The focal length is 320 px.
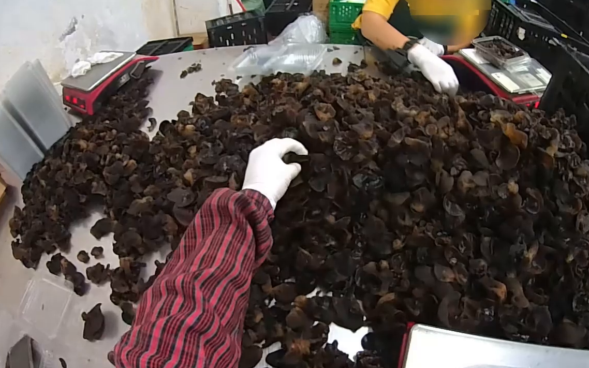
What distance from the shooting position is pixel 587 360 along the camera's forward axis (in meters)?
0.242

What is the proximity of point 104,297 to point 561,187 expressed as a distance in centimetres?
80.5

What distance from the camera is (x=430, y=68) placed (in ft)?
2.454

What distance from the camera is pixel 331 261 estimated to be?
47.0 cm

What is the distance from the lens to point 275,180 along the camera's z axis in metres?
0.407

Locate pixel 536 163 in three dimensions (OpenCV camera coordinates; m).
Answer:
(0.348, -0.041, 0.365)

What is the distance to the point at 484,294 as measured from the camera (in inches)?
14.76

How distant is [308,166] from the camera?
48.3 cm

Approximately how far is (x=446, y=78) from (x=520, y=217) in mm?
507

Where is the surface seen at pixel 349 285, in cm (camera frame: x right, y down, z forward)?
(8.1, 15.3, 45.9)

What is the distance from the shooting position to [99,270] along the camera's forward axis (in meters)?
0.527

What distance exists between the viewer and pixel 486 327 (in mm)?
356

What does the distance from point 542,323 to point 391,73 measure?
74.5cm

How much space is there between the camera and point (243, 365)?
0.405 meters

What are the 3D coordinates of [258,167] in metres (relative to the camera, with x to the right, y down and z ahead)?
(-0.048, -0.022, 0.420)

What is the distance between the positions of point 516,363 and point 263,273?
1.255ft

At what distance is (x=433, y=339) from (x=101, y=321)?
53.8cm
